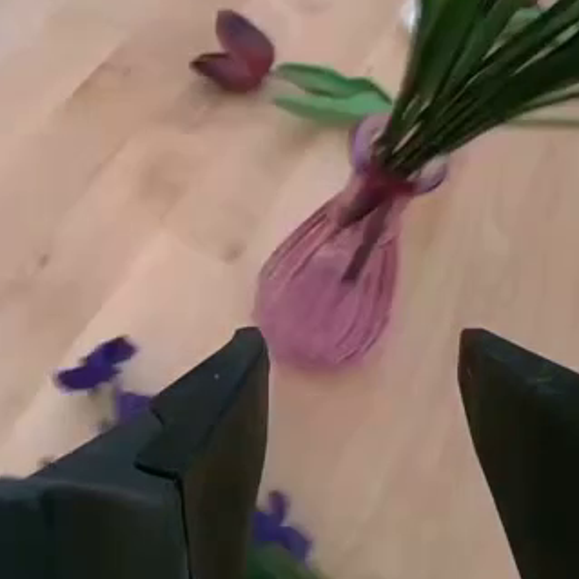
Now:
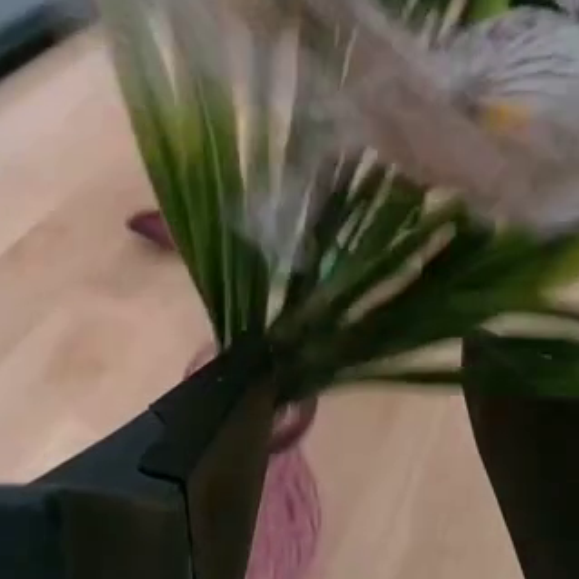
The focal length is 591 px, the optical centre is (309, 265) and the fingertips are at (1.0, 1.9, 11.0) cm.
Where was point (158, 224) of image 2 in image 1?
[225, 63]
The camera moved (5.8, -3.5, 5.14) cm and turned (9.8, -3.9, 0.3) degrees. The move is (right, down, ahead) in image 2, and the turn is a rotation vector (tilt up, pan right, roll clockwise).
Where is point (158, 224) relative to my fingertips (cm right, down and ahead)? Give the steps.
In image 1: (225, 63)
Lens distortion: small
With the camera's turn undone = (225, 63) rotated by (-9.8, 3.9, -0.3) degrees = (268, 172)
Shift in x = 268 − 158 = 110 px
Pixels from centre = 268 − 309 = -41 px
Depth = (focal length × move right − pixels from centre × move ahead) ÷ shift = (591 × 5.8 − (-41) × 5.14) ÷ 110 = (3427.8 − (-210.74)) ÷ 110 = 3638.54 ÷ 110 = 33.1 cm
Right of the camera = (x − centre x) × depth ÷ focal length = (158 − 309) × 33.1 ÷ 591 = -8.5 cm
Down from the camera = (y − centre y) × depth ÷ focal length = (224 − 265) × 33.1 ÷ 591 = -2.3 cm
Offset = (right, down, depth) − fingertips = (-8.5, -2.3, 33.1) − (1.0, 1.9, 11.0) = (-9.5, -4.2, 22.1) cm
If I closed now, would that point be between the fingertips? no
